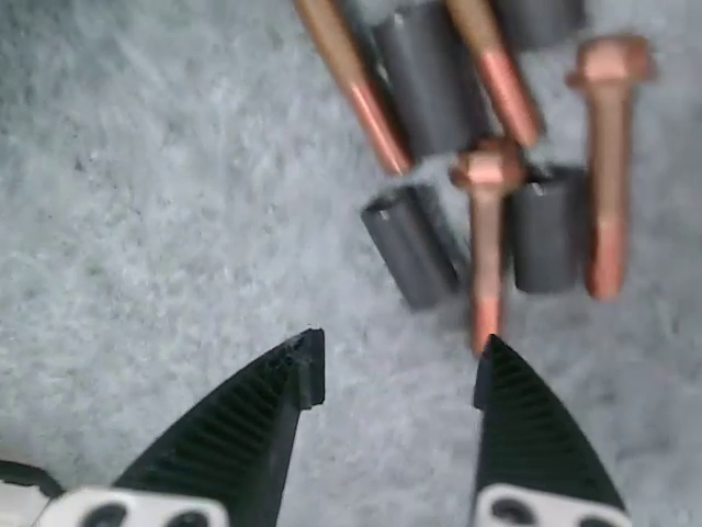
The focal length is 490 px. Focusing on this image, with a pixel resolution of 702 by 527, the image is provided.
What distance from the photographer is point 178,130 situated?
0.472 ft

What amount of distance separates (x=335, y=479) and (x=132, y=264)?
11.8cm

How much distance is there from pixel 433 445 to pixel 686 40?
15.6 cm

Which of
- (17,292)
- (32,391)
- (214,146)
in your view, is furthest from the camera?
(32,391)

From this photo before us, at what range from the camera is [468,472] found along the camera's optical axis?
0.20 meters

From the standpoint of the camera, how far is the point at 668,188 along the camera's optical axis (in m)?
0.14

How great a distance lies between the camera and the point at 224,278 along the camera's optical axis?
0.542ft

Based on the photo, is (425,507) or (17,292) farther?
(425,507)

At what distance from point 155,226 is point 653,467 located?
0.676 feet

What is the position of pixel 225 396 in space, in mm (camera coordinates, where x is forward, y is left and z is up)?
(103, 28, -27)

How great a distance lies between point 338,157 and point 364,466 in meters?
0.13

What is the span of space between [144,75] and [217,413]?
0.10m

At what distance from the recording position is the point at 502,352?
0.12m

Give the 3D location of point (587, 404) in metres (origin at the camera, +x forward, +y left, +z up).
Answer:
(0.183, -0.083, -0.052)

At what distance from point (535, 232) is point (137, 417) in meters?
0.16

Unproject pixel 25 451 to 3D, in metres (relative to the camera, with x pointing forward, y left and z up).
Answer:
(0.207, 0.141, -0.079)

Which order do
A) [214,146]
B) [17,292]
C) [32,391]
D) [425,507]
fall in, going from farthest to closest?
[425,507]
[32,391]
[17,292]
[214,146]

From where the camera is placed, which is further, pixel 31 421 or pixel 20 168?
pixel 31 421

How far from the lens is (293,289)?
166mm

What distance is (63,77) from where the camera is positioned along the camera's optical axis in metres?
0.14

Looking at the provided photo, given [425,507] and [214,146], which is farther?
[425,507]

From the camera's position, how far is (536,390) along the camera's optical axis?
10.3 centimetres

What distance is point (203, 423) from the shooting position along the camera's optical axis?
0.10 metres
